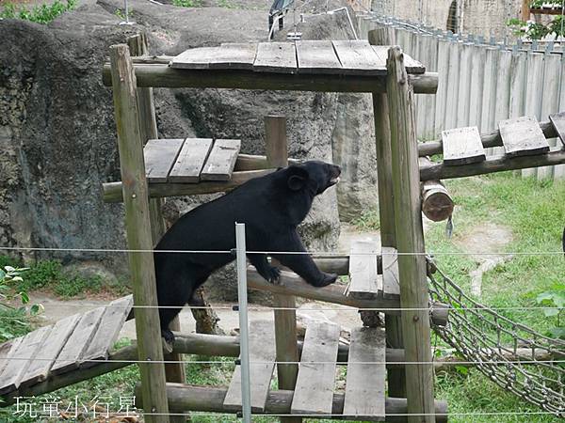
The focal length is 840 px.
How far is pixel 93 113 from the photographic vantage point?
879 centimetres

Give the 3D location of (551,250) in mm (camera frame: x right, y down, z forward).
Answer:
(2851, 414, 8914)

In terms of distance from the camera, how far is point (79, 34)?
880 cm

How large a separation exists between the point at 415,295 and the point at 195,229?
54.5 inches

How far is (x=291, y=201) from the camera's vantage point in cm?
514

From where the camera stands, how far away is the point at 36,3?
12352 millimetres

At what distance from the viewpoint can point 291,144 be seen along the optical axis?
897 centimetres

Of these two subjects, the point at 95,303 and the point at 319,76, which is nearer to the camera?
the point at 319,76

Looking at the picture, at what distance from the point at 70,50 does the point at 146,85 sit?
451cm

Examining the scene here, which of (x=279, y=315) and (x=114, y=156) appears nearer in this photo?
(x=279, y=315)

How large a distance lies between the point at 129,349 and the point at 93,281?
385 centimetres

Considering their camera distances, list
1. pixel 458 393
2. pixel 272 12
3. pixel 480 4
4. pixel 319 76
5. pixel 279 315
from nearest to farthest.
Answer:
pixel 319 76 → pixel 279 315 → pixel 458 393 → pixel 272 12 → pixel 480 4

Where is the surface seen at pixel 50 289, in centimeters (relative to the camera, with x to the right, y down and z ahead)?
(-240, 80, 870)

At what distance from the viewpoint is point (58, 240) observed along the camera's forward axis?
9008 mm

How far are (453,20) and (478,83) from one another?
13.0 meters

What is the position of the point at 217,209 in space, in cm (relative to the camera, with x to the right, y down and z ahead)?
(-39, -1, 505)

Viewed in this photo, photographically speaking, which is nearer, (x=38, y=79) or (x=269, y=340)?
(x=269, y=340)

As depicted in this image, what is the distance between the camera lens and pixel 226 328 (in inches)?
300

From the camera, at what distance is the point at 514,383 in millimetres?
5895

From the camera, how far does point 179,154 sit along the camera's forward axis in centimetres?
520

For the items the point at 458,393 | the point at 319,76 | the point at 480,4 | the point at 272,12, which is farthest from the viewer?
the point at 480,4

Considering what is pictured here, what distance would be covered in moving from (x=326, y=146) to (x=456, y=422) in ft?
14.2

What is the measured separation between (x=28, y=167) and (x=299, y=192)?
4.73 metres
